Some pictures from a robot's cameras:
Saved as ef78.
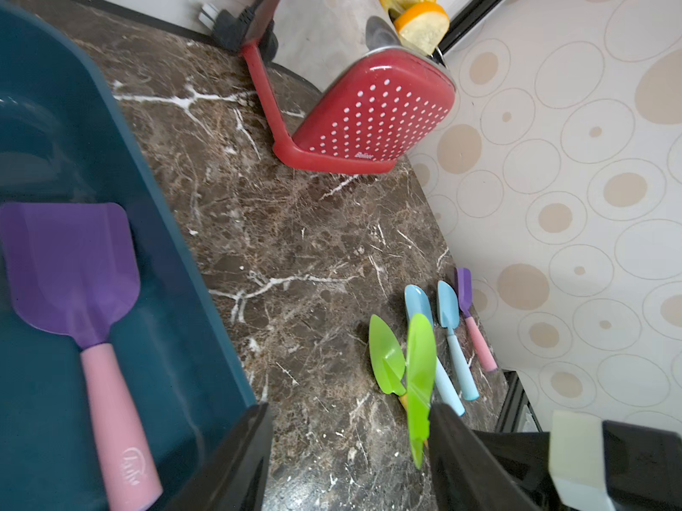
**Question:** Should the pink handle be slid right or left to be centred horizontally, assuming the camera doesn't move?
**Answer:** Right

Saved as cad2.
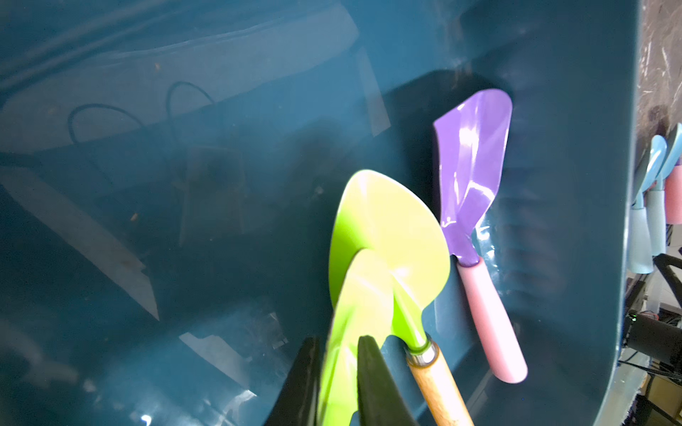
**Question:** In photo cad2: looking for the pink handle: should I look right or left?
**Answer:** Right

